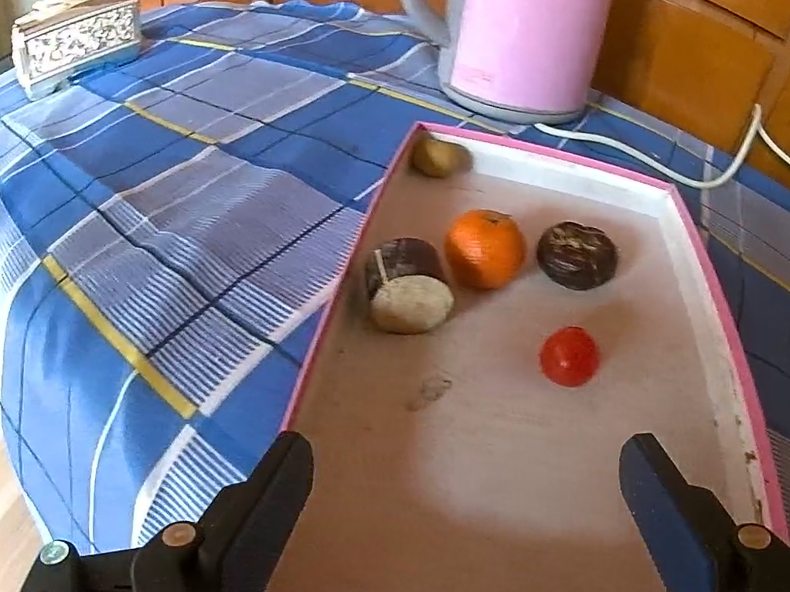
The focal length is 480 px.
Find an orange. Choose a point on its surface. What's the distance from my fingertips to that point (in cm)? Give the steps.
Where the fingertips would meet: at (463, 431), depth ≈ 13.1 cm
Orange: at (485, 249), depth ≈ 21.6 cm
Forward = object depth - fingertip depth = 21.6 - 13.1 = 8.5 cm
Right of the fingertips ≈ 1.0 cm
Down from the fingertips ≈ -6.1 cm
Total distance = √(forward² + right² + down²) = √(8.5² + 1.0² + (-6.1)²) = 10.5 cm
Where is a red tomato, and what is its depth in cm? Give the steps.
Pixel: (570, 357)
Edge pixels: (549, 335), (589, 381)
Span in the image = √((589 - 549)² + (381 - 335)²) = 61 px
Actual span ≈ 2.6 cm
Distance = focal length × actual span / span in the image = 480 × 2.6 / 61 = 20.5 cm
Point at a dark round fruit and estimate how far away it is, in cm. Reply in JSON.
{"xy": [577, 254], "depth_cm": 23.8}
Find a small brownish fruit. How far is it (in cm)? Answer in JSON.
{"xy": [440, 156], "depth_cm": 28.7}
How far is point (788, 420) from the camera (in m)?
0.22
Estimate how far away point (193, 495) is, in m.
0.14
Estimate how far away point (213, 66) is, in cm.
41.3
